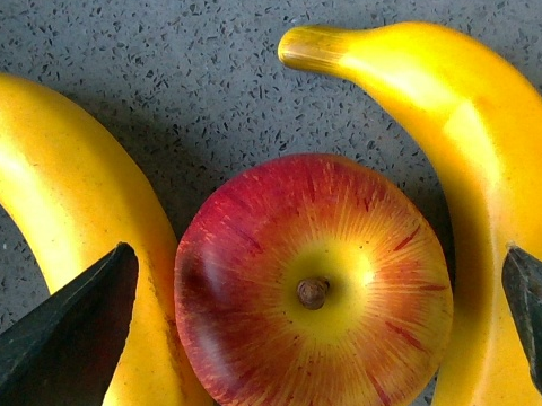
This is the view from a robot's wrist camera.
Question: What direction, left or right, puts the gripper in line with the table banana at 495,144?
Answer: right

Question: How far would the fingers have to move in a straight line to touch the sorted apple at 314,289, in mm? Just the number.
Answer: 7

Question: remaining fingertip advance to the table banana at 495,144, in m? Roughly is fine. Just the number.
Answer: 0.04

